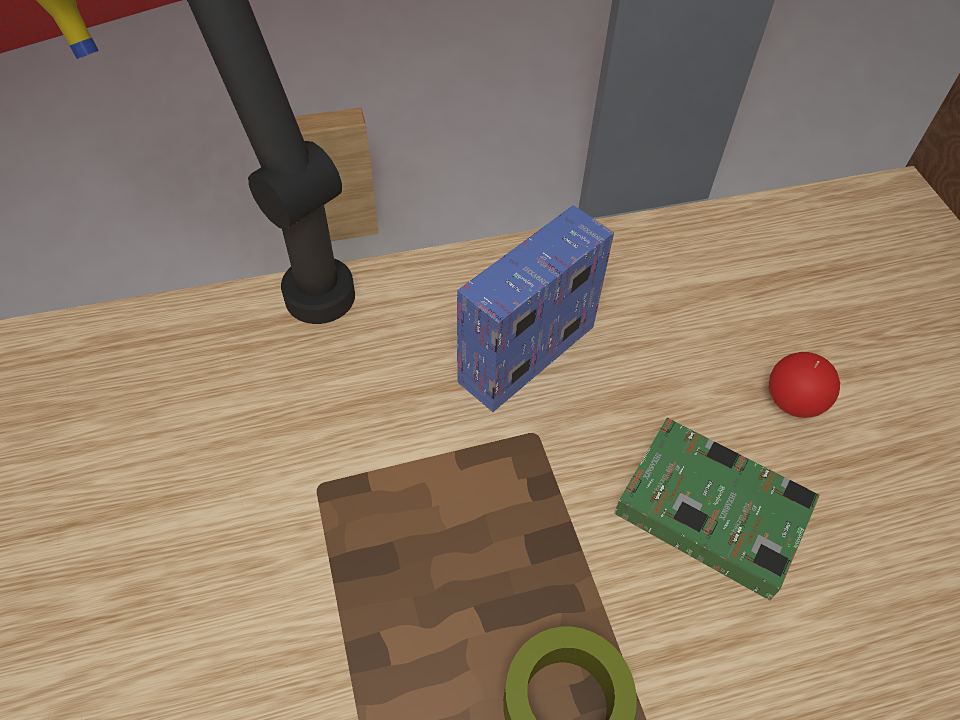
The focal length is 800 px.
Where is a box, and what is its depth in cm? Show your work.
Pixel: (530, 306)
Edges: (457, 366), (613, 234)
Apparent size = sqrt((613 - 457)^2 + (366 - 234)^2) = 204 px
Physical size: about 22.3 cm
Distance = focal length * physical size / apparent size = 800 * 22.3 / 204 = 87.5 cm
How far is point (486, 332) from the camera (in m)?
0.811
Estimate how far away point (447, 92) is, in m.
2.707
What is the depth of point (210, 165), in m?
2.470
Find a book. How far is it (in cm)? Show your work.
Pixel: (718, 508)
Edges: (641, 462), (796, 548)
Apparent size = sqrt((796 - 641)^2 + (548 - 462)^2) = 177 px
Physical size: about 17.2 cm
Distance = focal length * physical size / apparent size = 800 * 17.2 / 177 = 77.7 cm
